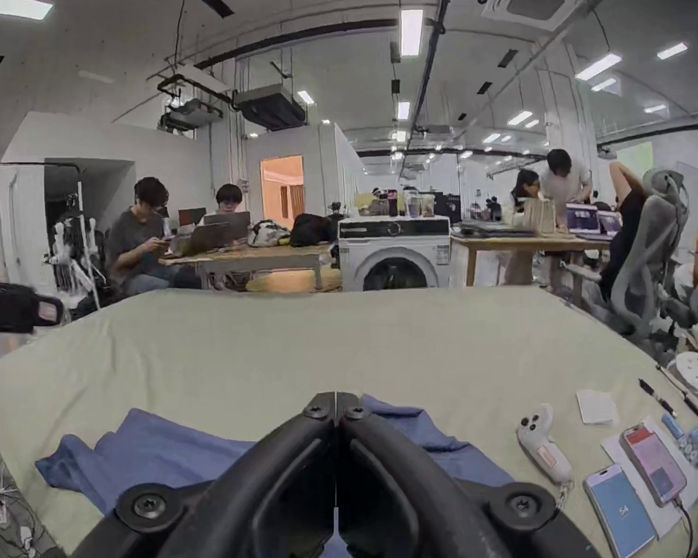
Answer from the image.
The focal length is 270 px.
[request] Is point (533, 225) in excess of 80 cm from the lens?
[reply] yes
[request] Is point (218, 294) in excess of 50 cm from the lens?
[reply] yes
[request] Is point (519, 439) in excess of 16 cm from the lens?
[reply] yes
[request] Is point (437, 233) in excess of 260 cm from the lens?
[reply] no
[request] Is point (156, 108) in excess of 940 cm from the lens?
[reply] no
[request] Is point (235, 433) in excess of 60 cm from the lens?
[reply] no
[request] How far away does point (117, 277) sit from the point where this was shot?
[reply] roughly 139 cm
